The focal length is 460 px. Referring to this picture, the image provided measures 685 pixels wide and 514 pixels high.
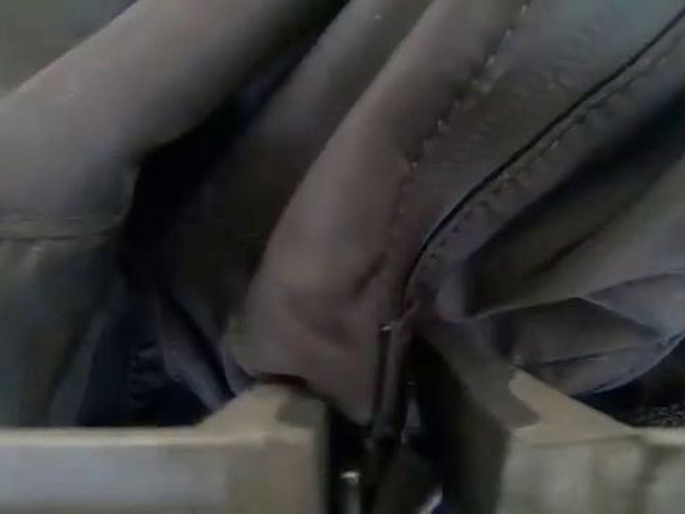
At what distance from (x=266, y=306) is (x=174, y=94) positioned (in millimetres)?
42

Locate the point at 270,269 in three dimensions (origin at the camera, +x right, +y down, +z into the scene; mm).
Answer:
(-13, 2, 82)

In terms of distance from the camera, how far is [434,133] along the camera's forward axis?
8.1cm

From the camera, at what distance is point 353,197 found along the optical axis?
0.255ft

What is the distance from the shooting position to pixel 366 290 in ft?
0.263

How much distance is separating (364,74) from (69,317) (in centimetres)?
7.9

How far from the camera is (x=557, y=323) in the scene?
4.54 inches

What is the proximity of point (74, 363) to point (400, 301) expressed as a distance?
0.245 feet

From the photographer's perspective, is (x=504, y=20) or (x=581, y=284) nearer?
(x=504, y=20)

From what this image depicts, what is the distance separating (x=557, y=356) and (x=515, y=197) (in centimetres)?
4.8

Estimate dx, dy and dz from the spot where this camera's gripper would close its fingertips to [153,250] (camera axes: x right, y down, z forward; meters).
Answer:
(-0.056, -0.020, 0.003)

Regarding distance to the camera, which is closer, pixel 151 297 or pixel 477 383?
pixel 477 383

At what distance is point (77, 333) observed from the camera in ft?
0.329

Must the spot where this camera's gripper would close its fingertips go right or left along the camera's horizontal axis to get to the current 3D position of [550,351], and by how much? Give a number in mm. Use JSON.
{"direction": "right", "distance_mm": 42}

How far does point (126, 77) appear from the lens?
0.082 m

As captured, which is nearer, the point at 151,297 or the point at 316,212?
the point at 316,212

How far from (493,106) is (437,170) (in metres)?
0.015

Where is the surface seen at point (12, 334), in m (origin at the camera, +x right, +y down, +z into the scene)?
(-0.066, 0.015, 0.090)

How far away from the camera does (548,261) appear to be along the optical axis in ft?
0.347

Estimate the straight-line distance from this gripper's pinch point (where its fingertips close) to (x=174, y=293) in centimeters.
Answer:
5.2

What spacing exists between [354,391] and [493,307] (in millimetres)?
44

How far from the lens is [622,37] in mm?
80

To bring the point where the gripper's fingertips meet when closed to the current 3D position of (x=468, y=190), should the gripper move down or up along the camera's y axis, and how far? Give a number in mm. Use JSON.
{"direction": "up", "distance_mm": 31}

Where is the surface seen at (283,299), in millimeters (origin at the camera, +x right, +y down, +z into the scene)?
(-10, 7, 79)

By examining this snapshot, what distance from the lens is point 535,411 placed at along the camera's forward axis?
62 mm
